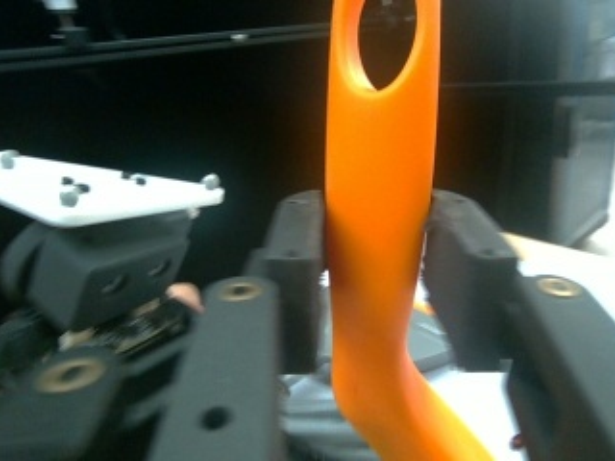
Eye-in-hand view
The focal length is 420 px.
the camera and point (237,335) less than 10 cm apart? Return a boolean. True
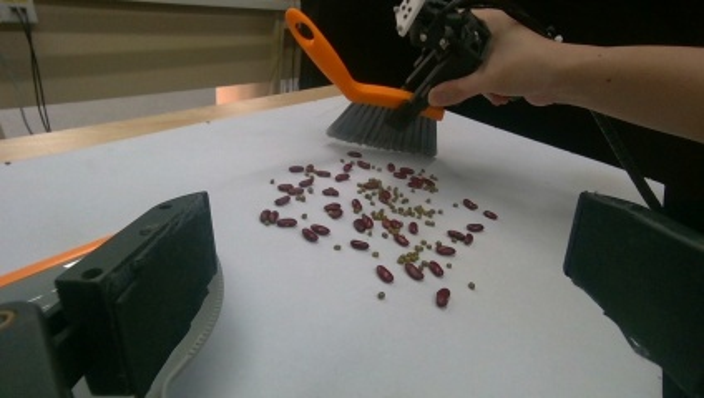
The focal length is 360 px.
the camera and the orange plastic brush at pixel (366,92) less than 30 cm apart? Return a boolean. False
